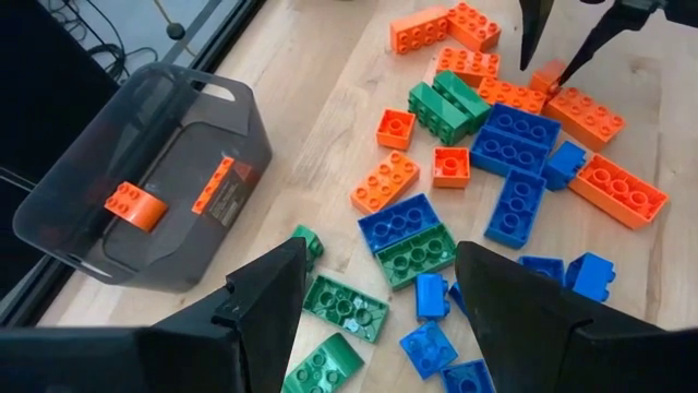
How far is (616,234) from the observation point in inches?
12.00

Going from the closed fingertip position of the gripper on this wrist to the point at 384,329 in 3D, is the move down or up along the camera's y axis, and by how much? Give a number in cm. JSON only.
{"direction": "down", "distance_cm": 8.9}

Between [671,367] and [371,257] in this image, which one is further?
[371,257]

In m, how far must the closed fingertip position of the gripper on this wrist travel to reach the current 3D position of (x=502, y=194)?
0.239

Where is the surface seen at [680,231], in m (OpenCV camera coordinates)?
(0.281, 0.027, 0.300)

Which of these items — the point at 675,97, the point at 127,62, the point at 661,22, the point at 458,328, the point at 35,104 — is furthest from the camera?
the point at 127,62

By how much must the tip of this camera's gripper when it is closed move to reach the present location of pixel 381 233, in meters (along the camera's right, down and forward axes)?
(0.016, 0.011, 0.208)

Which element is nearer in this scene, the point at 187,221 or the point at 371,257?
the point at 371,257

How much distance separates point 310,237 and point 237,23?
1.106 ft

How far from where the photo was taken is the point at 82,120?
132.8 cm

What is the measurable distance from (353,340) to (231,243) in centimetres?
14.9

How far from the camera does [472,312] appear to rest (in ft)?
0.315

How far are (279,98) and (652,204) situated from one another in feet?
1.258

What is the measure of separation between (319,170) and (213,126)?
144 mm

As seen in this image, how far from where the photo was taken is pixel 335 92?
1.359 ft

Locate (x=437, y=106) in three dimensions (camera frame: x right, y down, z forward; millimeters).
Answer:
(84, -92, 347)

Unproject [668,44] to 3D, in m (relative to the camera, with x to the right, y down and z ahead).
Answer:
(0.348, -0.171, 0.386)

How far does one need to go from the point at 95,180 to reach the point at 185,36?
181.2 centimetres

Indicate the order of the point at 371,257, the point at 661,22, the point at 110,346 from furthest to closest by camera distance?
the point at 661,22
the point at 371,257
the point at 110,346

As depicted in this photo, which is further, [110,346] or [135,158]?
[135,158]

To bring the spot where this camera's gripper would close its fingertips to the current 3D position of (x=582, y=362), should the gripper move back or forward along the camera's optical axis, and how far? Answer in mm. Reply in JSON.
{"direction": "back", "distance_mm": 53}

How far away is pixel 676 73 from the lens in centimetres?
36.8

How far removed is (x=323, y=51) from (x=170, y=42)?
1760 mm

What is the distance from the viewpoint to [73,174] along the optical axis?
12.32 inches

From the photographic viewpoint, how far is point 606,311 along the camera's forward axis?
6.4cm

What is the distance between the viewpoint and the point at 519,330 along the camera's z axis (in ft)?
0.242

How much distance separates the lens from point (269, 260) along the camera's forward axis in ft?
0.297
